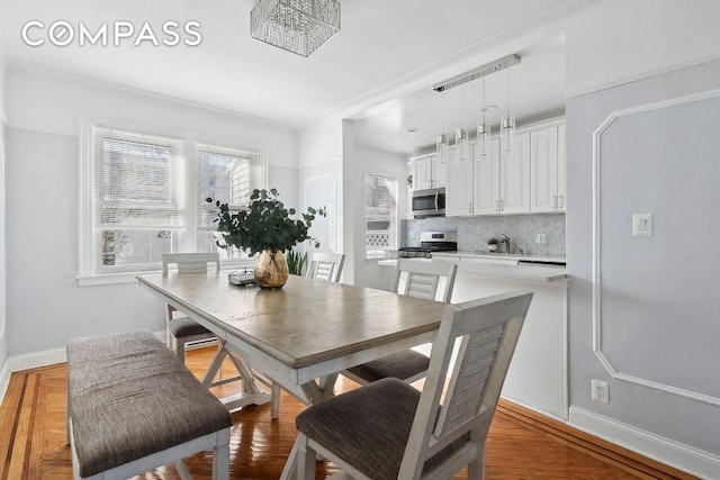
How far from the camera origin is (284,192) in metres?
4.54

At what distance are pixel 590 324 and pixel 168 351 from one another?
2263 millimetres

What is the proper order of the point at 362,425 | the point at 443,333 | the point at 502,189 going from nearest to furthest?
the point at 443,333
the point at 362,425
the point at 502,189

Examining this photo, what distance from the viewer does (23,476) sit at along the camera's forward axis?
5.51 ft

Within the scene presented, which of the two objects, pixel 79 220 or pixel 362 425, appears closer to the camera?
pixel 362 425

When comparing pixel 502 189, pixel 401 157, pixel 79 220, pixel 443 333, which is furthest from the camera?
pixel 401 157

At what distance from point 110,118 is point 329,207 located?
2.25 m

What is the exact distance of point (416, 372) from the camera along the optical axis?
1682 mm

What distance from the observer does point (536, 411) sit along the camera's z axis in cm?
229

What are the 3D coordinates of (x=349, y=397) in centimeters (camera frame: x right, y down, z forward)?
(-4, 55, 126)

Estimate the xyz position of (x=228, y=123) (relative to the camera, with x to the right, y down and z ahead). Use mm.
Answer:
(-1473, -1315, 4035)

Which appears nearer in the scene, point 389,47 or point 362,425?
point 362,425

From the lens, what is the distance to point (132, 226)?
3420mm

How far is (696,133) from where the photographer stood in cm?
174

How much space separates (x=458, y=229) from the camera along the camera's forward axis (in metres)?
5.41

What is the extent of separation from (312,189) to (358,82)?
1537 millimetres

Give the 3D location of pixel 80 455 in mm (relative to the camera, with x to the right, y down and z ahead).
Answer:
(-744, 575, 956)

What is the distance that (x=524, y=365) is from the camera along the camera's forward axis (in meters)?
2.37

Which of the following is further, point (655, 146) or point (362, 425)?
point (655, 146)

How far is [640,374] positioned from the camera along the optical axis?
1.90 m

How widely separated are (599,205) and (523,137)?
95.7 inches

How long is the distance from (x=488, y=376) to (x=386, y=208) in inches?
194

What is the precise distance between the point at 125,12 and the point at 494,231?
14.6ft
